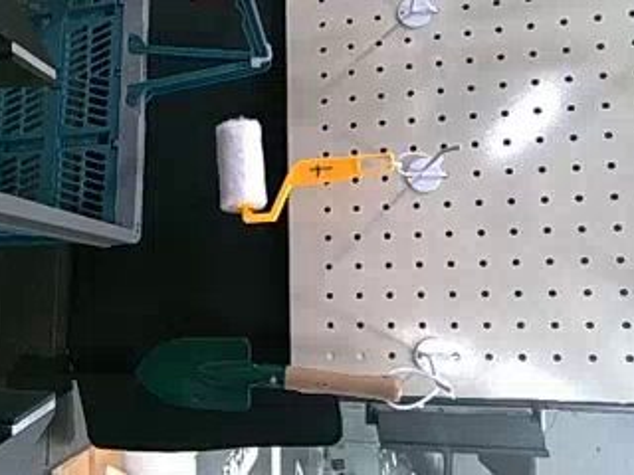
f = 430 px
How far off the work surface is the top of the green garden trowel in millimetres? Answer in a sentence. Its top is 111 mm up.
